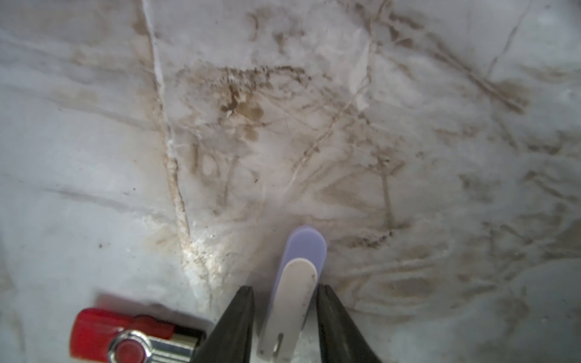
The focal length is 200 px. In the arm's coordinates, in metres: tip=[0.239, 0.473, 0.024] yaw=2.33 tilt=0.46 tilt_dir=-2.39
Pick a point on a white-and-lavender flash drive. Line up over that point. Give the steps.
White-and-lavender flash drive: pixel (295, 298)
Going straight down, the gripper lands at: (287, 296)
Gap right in the picture ≈ 0.003 m
Gap up in the picture ≈ 0.004 m
Picture right, in the arm's axes = (cos(yaw), sin(yaw)) = (cos(2.33), sin(2.33)) = (-0.688, 0.725)
Picture up, in the arm's axes = (-sin(yaw), cos(yaw)) = (-0.725, -0.688)
Move = gap right * picture right + gap up * picture up = 0.003 * (-0.688, 0.725) + 0.004 * (-0.725, -0.688) = (-0.005, -0.001) m
New position = tip + move = (0.239, 0.473) + (-0.005, -0.001) = (0.234, 0.472) m
Distance to move = sqrt((-0.005)^2 + (-0.001)^2) = 0.005 m
Lined up before moving (within 0.02 m)? 0.005 < 0.02, so yes
